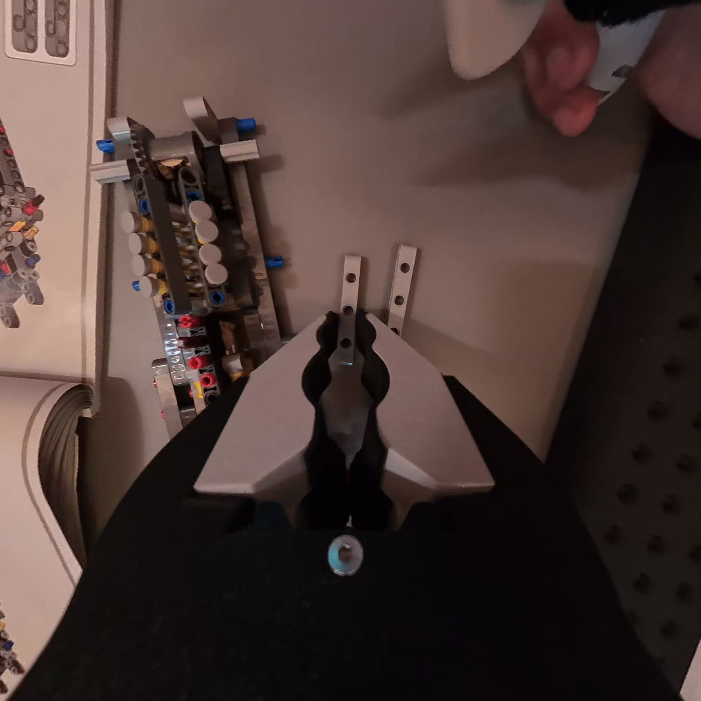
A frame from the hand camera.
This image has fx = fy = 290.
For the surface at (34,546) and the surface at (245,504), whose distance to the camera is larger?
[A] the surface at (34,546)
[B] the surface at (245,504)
[A]

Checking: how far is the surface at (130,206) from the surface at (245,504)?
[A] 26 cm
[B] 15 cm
[B]

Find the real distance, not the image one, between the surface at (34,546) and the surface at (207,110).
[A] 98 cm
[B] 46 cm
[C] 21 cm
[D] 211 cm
[C]

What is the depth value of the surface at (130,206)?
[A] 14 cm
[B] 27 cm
[A]

